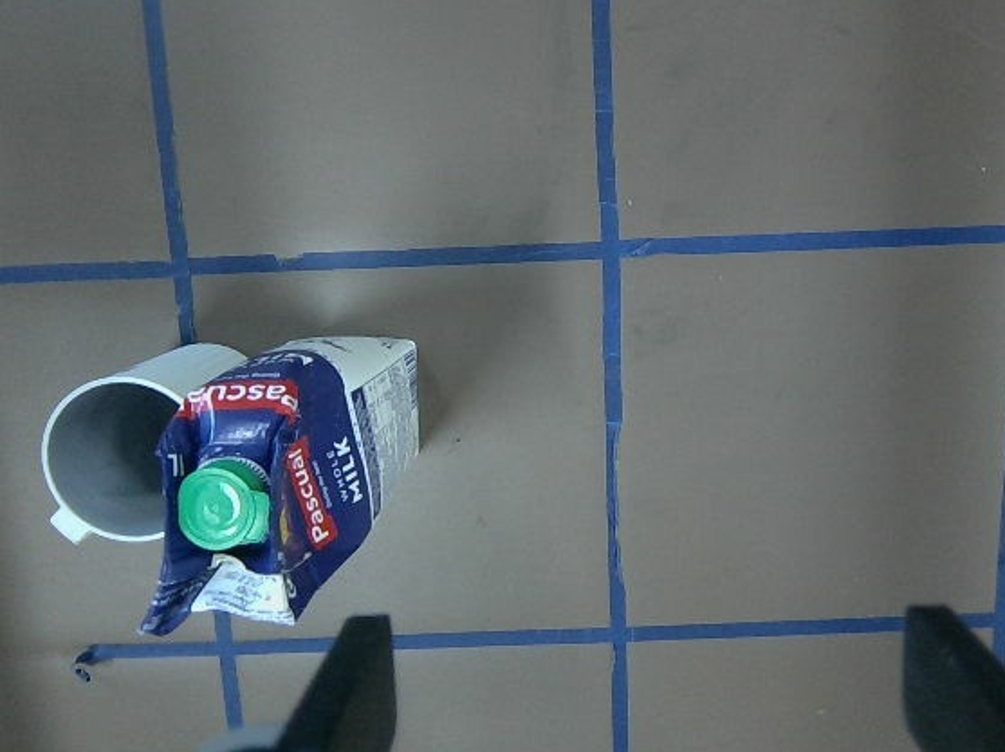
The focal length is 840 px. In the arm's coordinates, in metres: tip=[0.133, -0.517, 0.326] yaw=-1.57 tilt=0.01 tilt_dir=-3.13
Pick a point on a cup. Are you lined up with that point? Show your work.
Cup: pixel (101, 433)
Going straight down, the gripper lands at: (603, 357)
Offset right in the image ≈ -0.264 m
Offset up in the image ≈ -0.026 m
Image right, in the arm's axes = (cos(yaw), sin(yaw)) = (cos(-1.57), sin(-1.57)) = (0.001, -1.000)
Image up, in the arm's axes = (-sin(yaw), cos(yaw)) = (1.000, 0.001)
Move = offset right * image right + offset up * image up = -0.264 * (0.001, -1.000) + (-0.026) * (1.000, 0.001) = (-0.026, 0.264) m
New position = tip + move = (0.133, -0.517) + (-0.026, 0.264) = (0.107, -0.253) m
Distance to move = sqrt((-0.026)^2 + 0.264^2) = 0.265 m
Lined up (within 0.02 m)? 0.265 >= 0.02, so no
